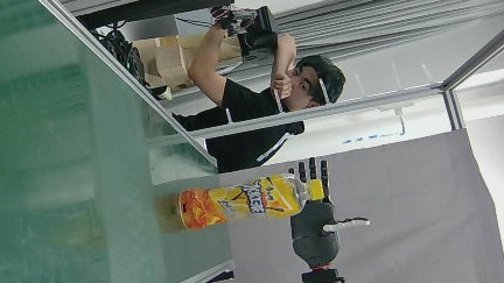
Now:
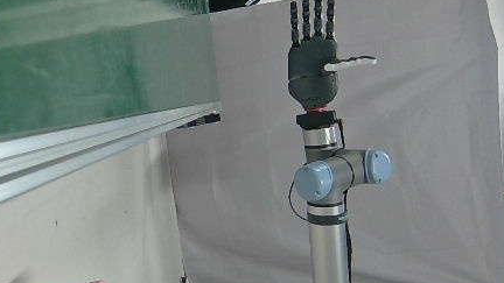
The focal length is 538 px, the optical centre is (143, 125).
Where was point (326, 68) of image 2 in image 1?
[325, 228]
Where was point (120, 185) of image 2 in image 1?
out of view
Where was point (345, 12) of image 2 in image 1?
[346, 172]
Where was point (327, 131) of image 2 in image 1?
out of view
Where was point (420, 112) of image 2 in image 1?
[428, 265]
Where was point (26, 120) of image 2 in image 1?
out of view
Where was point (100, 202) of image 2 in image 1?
out of view
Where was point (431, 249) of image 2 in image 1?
out of view
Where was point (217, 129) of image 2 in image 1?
out of view
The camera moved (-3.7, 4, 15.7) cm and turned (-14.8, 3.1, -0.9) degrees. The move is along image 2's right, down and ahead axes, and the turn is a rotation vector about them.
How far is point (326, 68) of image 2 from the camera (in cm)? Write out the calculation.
Match in image 1: (325, 228)
Lens distortion: small
Without the rotation = (325, 228) rotated by (14.8, -3.1, 0.9) degrees = (290, 90)
Parallax in x = 290 - 326 = -36 px
Pixels from centre = 290 - 143 = 147 px
Depth = (focal length * move right - pixels from centre * move ahead) / parallax = (538 * (-3.7) - 147 * 15.7) / (-36) = (-1990.6 - 2307.9) / (-36) = -4298.5 / (-36) = 119.4 cm
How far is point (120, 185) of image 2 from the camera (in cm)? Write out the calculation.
Match in image 1: out of view, so can't triangulate
Depth by eye ~ 109.7 cm
